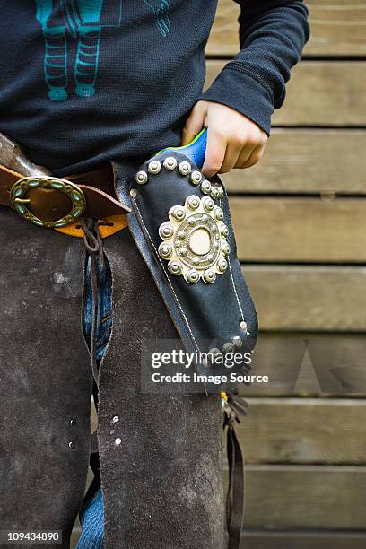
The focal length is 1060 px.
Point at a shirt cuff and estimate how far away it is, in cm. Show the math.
Location: (242, 96)
Edge pixels: (214, 80), (271, 114)
Size in pixels = √((271 − 214)² + (114 − 80)²) = 66 px
True size ≈ 7.1 cm
Depth = focal length × true size ÷ size in pixels = 1060 × 7.1 ÷ 66 = 114.0 cm
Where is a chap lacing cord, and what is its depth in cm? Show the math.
Location: (94, 255)
Edge pixels: (92, 219), (98, 384)
Size in pixels = √((98 − 92)² + (384 − 219)²) = 165 px
True size ≈ 17.5 cm
Depth = focal length × true size ÷ size in pixels = 1060 × 17.5 ÷ 165 = 112.4 cm
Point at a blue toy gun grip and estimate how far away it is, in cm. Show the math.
Location: (194, 148)
Edge pixels: (161, 152), (206, 143)
Size in pixels = √((206 − 161)² + (152 − 143)²) = 46 px
True size ≈ 5.0 cm
Depth = focal length × true size ÷ size in pixels = 1060 × 5.0 ÷ 46 = 115.2 cm
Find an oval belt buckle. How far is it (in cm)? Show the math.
Location: (52, 185)
Edge pixels: (10, 194), (85, 204)
Size in pixels = √((85 − 10)² + (204 − 194)²) = 76 px
True size ≈ 7.8 cm
Depth = focal length × true size ÷ size in pixels = 1060 × 7.8 ÷ 76 = 108.8 cm
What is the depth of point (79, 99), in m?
1.103
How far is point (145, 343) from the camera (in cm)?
111.1
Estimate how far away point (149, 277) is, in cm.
111.6
